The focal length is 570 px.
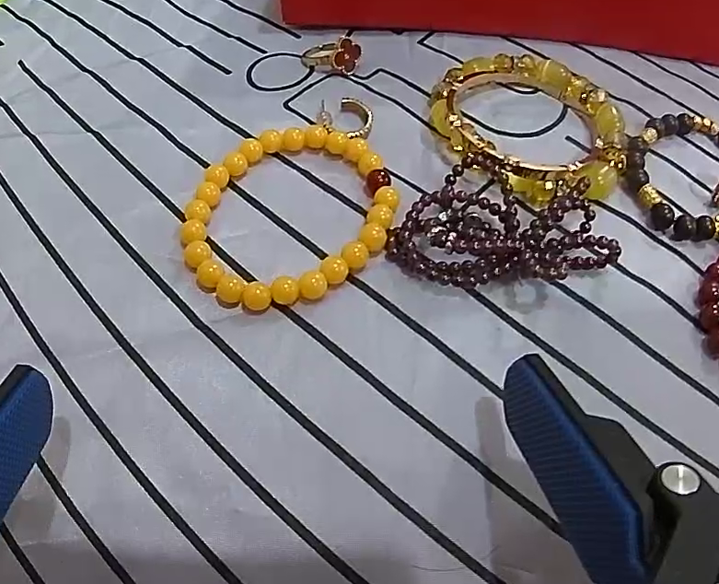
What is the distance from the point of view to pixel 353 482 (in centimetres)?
12.2

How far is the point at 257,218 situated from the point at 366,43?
9.8 centimetres

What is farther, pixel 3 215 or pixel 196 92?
pixel 196 92

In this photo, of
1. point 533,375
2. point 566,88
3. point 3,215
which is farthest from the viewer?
point 566,88

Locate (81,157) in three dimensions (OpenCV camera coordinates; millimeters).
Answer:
(-95, -45, 173)

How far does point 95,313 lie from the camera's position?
0.143 m

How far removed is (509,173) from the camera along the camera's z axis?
16.5cm

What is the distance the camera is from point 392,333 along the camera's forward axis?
143 millimetres

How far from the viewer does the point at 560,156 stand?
179mm

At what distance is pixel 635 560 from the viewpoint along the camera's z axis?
0.068 meters

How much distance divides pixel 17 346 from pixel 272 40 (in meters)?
0.154

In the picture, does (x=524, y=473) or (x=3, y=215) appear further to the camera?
(x=3, y=215)

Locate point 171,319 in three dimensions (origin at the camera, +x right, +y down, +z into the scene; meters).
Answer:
(-0.049, 0.008, 0.143)

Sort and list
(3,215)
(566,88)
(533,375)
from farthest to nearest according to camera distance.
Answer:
(566,88) → (3,215) → (533,375)

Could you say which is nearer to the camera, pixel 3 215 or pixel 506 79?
pixel 3 215

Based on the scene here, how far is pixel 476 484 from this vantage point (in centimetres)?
12.2

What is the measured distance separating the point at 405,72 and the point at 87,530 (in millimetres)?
181

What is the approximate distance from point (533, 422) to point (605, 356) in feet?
0.144

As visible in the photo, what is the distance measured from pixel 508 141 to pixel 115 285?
13.2 cm

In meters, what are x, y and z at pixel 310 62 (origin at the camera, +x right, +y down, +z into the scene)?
(-0.017, -0.085, 0.198)

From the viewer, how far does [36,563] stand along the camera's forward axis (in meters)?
0.105

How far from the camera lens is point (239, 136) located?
0.593 feet

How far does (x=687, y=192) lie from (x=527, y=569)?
0.433ft
